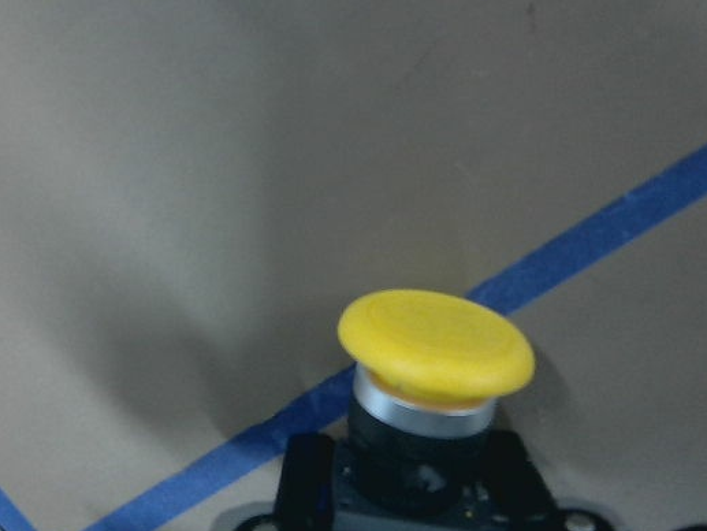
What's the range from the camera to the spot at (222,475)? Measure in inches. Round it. Roughly 6 in
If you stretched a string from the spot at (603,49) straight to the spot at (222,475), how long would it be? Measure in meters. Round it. Roughly 0.13 m
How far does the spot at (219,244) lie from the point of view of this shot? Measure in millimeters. Roughly 144 mm
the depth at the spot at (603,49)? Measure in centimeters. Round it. Roughly 13 cm
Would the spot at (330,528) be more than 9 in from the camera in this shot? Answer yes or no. No
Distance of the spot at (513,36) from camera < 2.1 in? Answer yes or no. No
